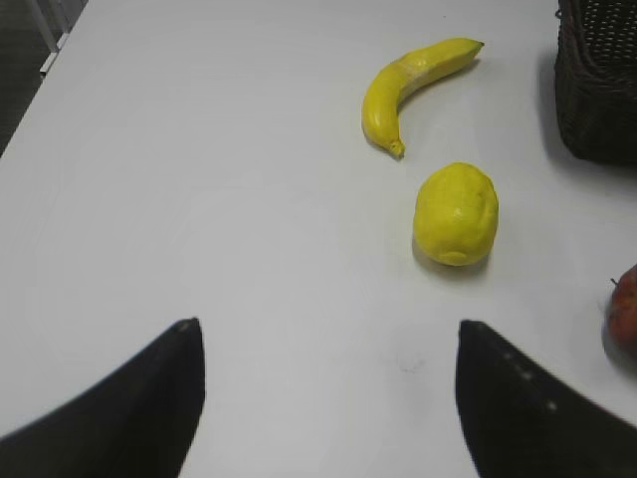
**Question:** what depth is the red apple near (624, 317) at
(in inches)
**Answer:** 11.8 in

**Question:** what's the side-to-side gap from the fingers to the banana near (410, 88)
(in inches)
**Answer:** right 3.3 in

**Question:** Horizontally speaking, is the lemon near (456, 214) right of the tool tip?
**Answer:** yes

**Question:** How far forward until the jaws are level with the lemon near (456, 214) in inches?
**Answer:** 8.4 in

**Question:** Would the banana near (410, 88) remain out ahead of the end effector after it moves 30 in forward?
**Answer:** no

